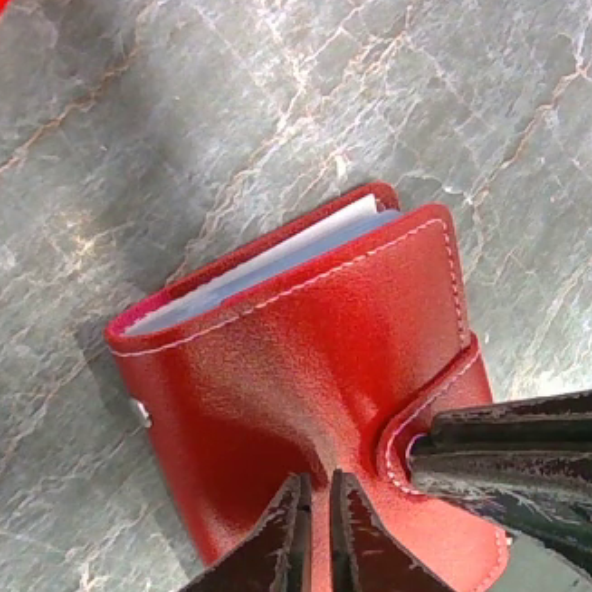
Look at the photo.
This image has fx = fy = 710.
Operator: Quick one: fingertip distance to the wallet at [308, 353] in centimetres?
Robot: 3.0 centimeters
